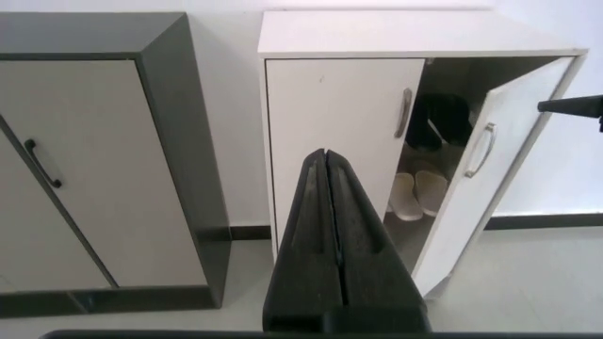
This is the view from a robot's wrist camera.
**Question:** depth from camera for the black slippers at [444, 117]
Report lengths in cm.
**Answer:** It's 70.5 cm away.

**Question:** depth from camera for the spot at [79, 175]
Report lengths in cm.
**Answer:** It's 58.7 cm away.

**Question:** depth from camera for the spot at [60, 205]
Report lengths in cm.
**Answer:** It's 64.0 cm away.

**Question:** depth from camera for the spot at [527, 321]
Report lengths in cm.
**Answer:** It's 94.7 cm away.

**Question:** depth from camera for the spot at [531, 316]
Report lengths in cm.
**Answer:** It's 95.4 cm away.

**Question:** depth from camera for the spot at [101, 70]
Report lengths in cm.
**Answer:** It's 45.9 cm away.

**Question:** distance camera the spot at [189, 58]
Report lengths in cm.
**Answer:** I'd estimate 67.8 cm.

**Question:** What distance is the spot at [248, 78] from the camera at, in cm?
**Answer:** It's roughly 76.7 cm from the lens.

